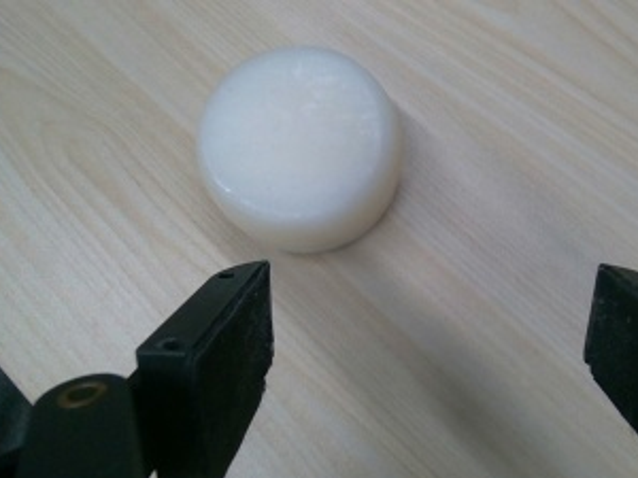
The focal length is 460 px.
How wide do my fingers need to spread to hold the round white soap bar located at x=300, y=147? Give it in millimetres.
approx. 62 millimetres
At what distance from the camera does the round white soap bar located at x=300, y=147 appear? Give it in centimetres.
approx. 13.9 centimetres
